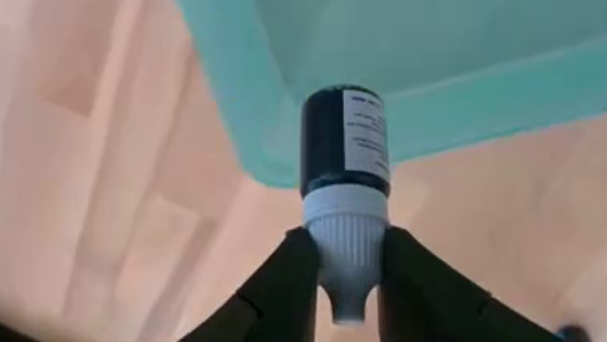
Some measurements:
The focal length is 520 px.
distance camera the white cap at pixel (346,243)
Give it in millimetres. about 97 mm
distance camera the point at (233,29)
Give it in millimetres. about 257 mm
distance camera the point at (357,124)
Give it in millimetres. about 108 mm
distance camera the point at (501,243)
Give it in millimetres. about 282 mm
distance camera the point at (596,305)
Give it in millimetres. about 290 mm
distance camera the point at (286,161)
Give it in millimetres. about 221 mm
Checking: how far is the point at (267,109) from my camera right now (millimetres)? about 271 mm
